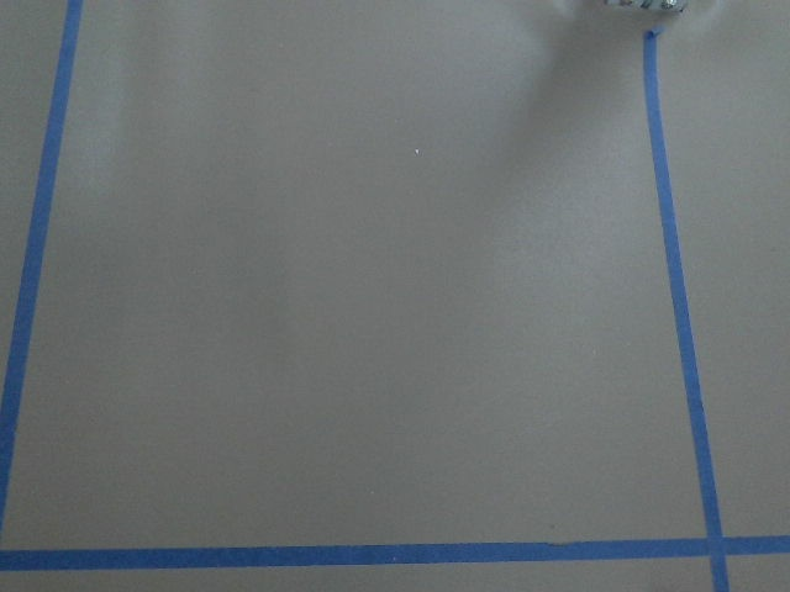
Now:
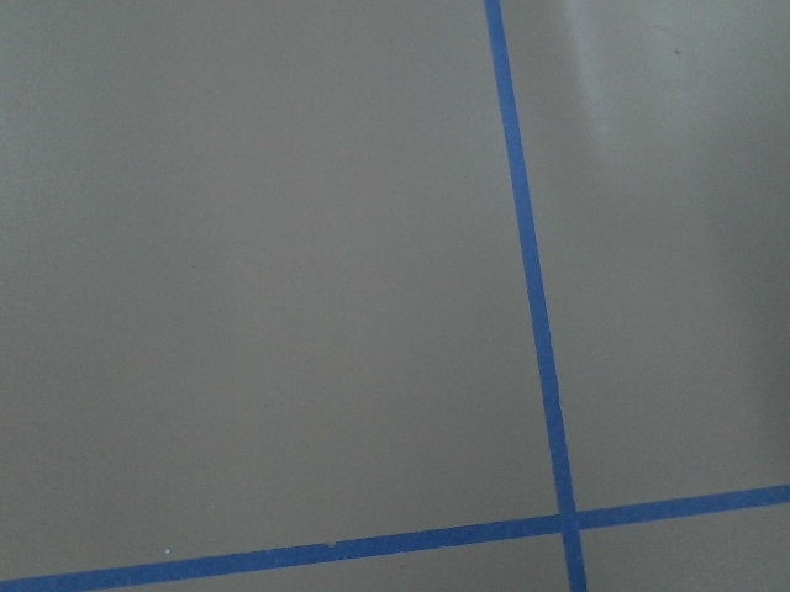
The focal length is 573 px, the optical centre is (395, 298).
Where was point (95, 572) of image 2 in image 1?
out of view
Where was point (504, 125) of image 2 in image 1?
[52, 139]
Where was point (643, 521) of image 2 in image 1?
[85, 569]
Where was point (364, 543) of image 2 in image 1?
out of view
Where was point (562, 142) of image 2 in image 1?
[109, 163]
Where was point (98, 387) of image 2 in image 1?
out of view
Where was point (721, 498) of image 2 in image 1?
[181, 555]
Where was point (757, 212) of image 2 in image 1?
[301, 256]
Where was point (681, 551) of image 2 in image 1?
out of view
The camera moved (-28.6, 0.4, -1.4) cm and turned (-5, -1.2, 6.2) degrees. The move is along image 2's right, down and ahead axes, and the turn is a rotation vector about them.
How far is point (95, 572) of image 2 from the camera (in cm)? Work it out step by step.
Match in image 1: out of view, so can't triangulate
Depth by eye ≈ 31.0 cm
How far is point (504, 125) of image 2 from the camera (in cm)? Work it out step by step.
Match in image 1: (52, 139)
Lens distortion: small
Corrected for the turn = (52, 139) rotated by (5, 1.2, -6.2) degrees = (42, 125)
Shift in x = 42 - 504 = -462 px
Pixels from centre = 42 - 395 = -353 px
Depth = (focal length * move right - pixels from centre * move ahead) / shift = (573 * (-28.6) - (-353) * (-1.4)) / (-462) = (-16387.8 - 494.2) / (-462) = -16882 / (-462) = 36.5 cm
